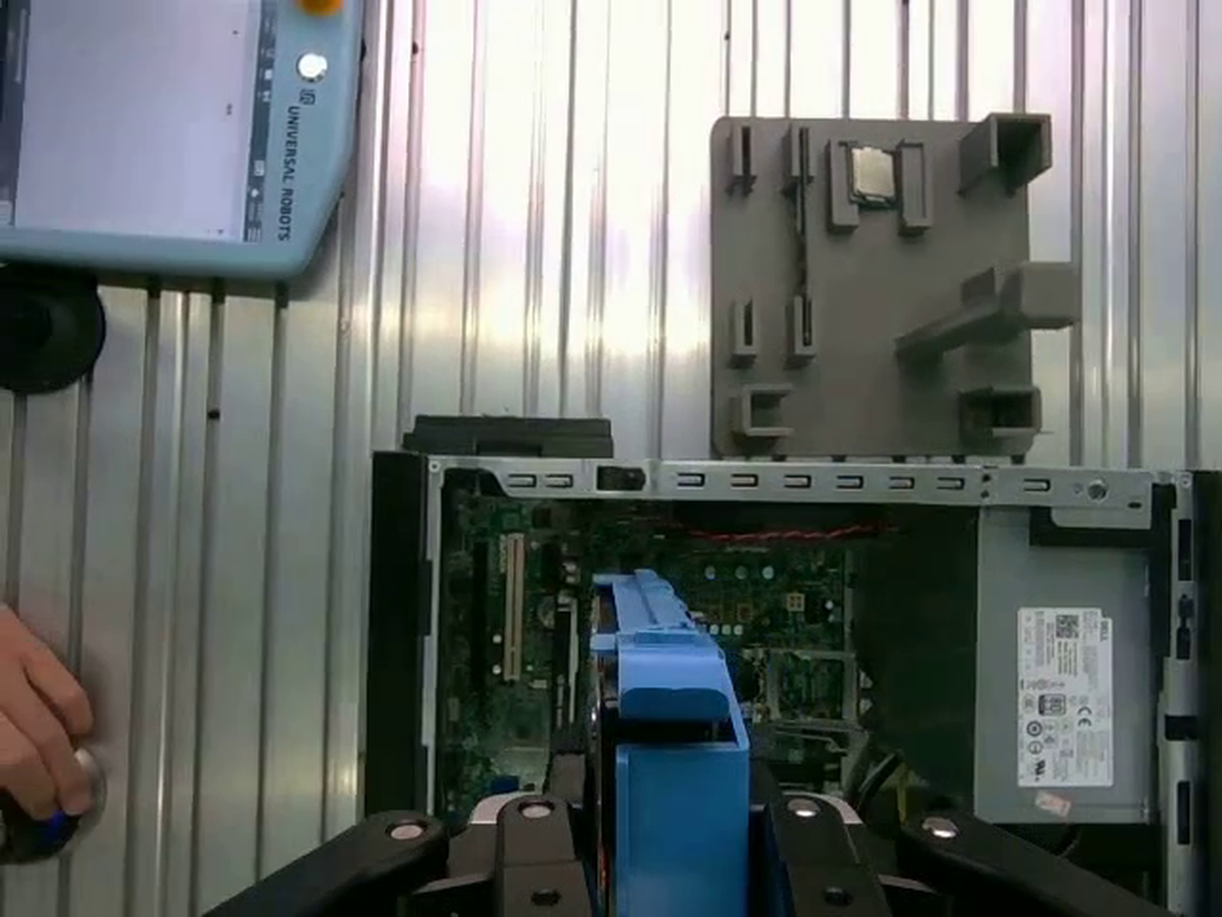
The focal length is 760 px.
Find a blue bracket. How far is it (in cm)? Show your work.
Location: (680, 791)
Edge pixels: (616, 750), (748, 738)
Span in the image = √((748 − 616)² + (750 − 738)²) = 133 px
Real span ≈ 2.1 cm
Distance = focal length × real span / span in the image = 760 × 2.1 / 133 = 12.0 cm
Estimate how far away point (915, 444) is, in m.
0.49
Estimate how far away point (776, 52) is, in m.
0.50
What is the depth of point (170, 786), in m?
0.47
